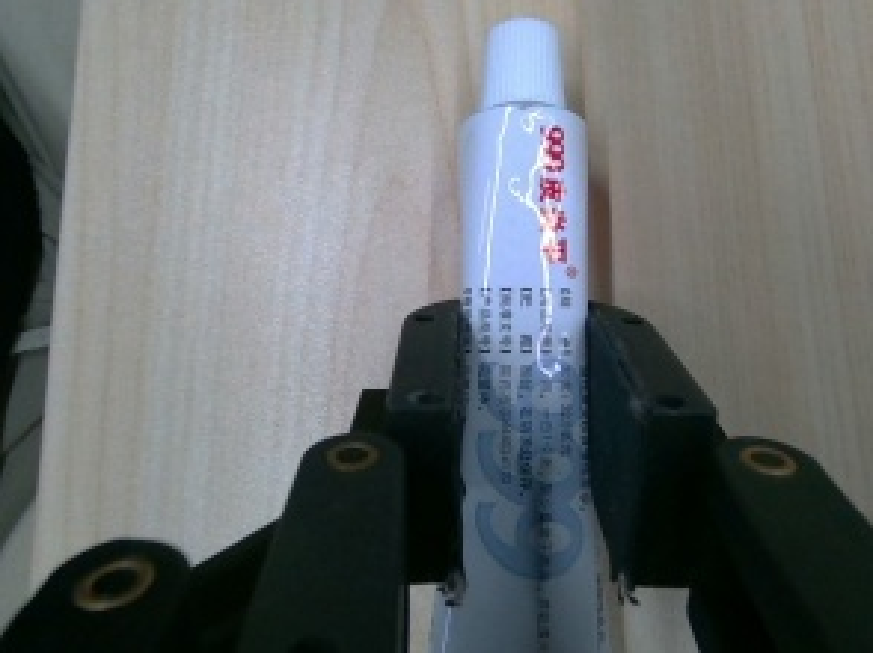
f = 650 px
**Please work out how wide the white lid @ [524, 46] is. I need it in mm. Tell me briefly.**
The true width of the white lid @ [524, 46] is 11 millimetres.

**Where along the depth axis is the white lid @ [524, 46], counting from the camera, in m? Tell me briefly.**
The white lid @ [524, 46] lies at roughly 0.093 metres from the camera.

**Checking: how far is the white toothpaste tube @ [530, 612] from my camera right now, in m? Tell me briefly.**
From where the picture was taken, the white toothpaste tube @ [530, 612] is about 0.075 metres away.

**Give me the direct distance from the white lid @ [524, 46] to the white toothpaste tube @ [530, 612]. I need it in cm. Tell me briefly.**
As the crow flies, the white lid @ [524, 46] to the white toothpaste tube @ [530, 612] is 7.5 centimetres.

